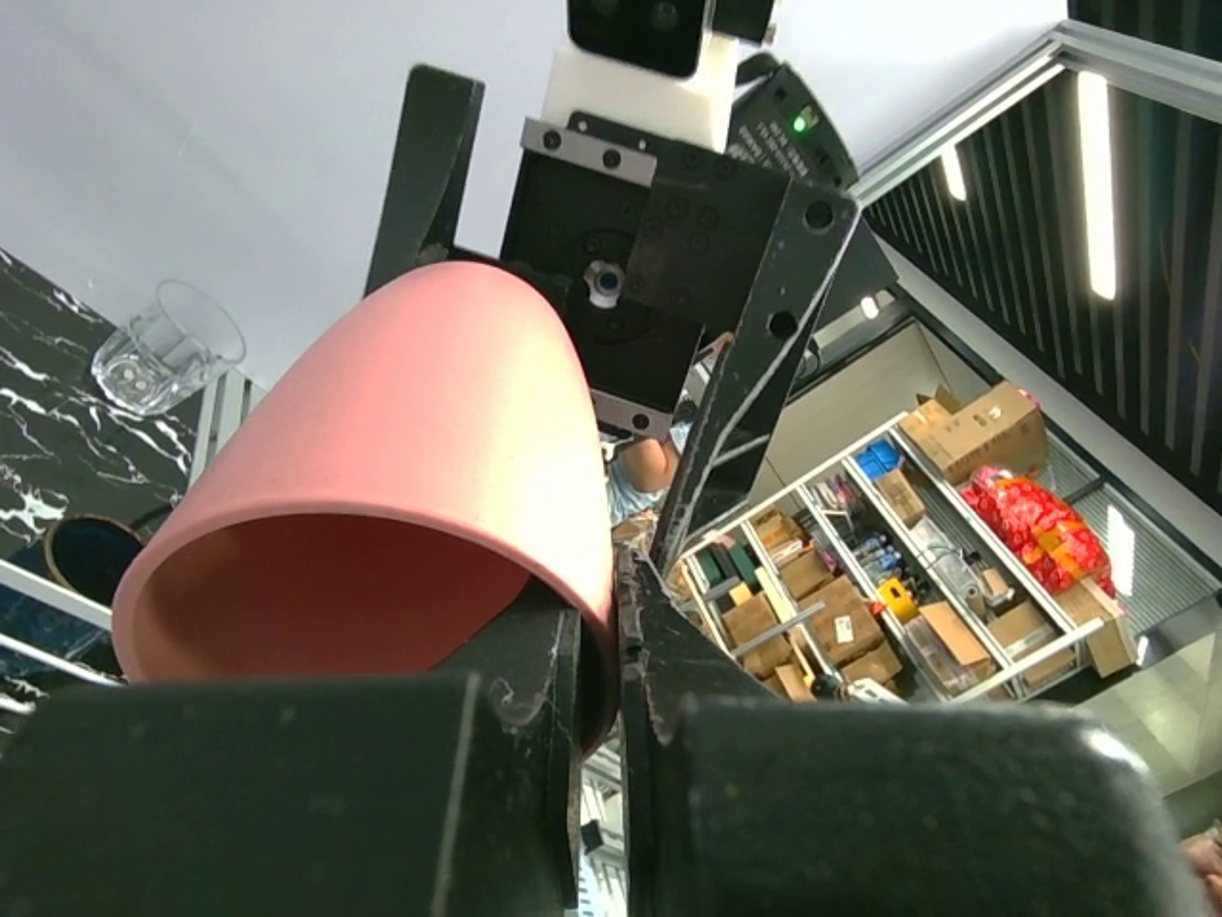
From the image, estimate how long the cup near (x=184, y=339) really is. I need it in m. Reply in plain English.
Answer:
It's about 0.116 m long.
